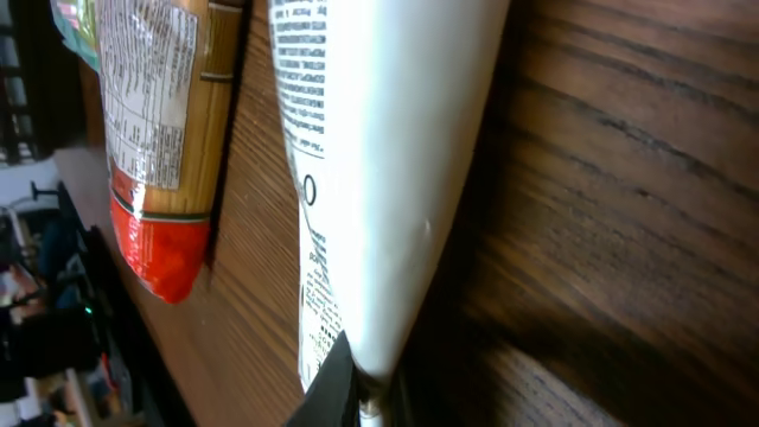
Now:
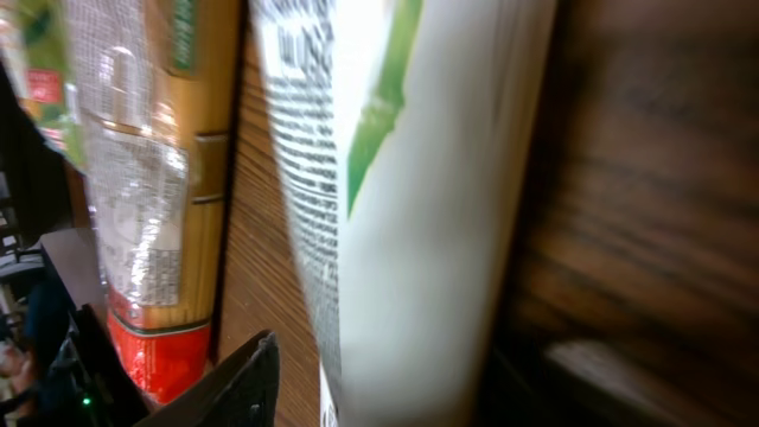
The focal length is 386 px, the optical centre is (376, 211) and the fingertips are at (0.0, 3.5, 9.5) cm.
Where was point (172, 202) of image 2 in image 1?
[179, 72]
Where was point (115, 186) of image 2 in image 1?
[124, 52]
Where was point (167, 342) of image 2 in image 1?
[165, 229]
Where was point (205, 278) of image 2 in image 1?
[207, 169]
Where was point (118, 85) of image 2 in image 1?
out of view
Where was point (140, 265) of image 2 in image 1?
[144, 140]
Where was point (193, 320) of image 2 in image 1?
[192, 212]
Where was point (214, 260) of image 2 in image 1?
[217, 152]
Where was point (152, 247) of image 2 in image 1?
[156, 121]
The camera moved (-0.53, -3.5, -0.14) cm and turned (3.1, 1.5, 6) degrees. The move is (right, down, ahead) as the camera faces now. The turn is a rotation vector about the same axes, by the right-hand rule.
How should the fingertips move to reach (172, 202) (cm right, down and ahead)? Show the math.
In image 1: (179, 72)
Lens distortion: small
Without the rotation = (179, 72) rotated by (-3.1, -1.5, -6) degrees = (157, 115)
Parallax in y = 115 - 202 = -87 px
Pixels from centre = 115 - 211 = -96 px
Depth = (focal length * move down - pixels from centre * move ahead) / parallax = (386 * (-3.5) - (-96) * (-0.14)) / (-87) = (-1351 - 13.44) / (-87) = -1364.44 / (-87) = 15.7 cm
Right of the camera = (x - centre x) * depth / focal length = (172 - 376) * 15.7 / 386 = -8.3 cm
Down from the camera = (y - centre y) * depth / focal length = (202 - 211) * 15.7 / 386 = -0.4 cm
From the fingertips = (right, down, depth) - fingertips = (-8.3, -0.4, 15.7) - (0.0, 3.5, 9.5) = (-8.3, -3.9, 6.2) cm
Is that point where the fingertips would close? no
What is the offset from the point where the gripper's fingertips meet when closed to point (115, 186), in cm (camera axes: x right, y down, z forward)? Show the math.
In image 1: (124, 52)
Lens distortion: small
Without the rotation = (124, 52) rotated by (-3.1, -1.5, -6) degrees = (100, 101)
Parallax in y = 101 - 186 = -85 px
Pixels from centre = 101 - 211 = -110 px
Depth = (focal length * move down - pixels from centre * move ahead) / parallax = (386 * (-3.5) - (-110) * (-0.14)) / (-85) = (-1351 - 15.4) / (-85) = -1366.4 / (-85) = 16.1 cm
Right of the camera = (x - centre x) * depth / focal length = (115 - 376) * 16.1 / 386 = -10.9 cm
Down from the camera = (y - centre y) * depth / focal length = (186 - 211) * 16.1 / 386 = -1.0 cm
From the fingertips = (right, down, depth) - fingertips = (-10.9, -1.0, 16.1) - (0.0, 3.5, 9.5) = (-10.9, -4.5, 6.6) cm
Is that point where the fingertips would close? no
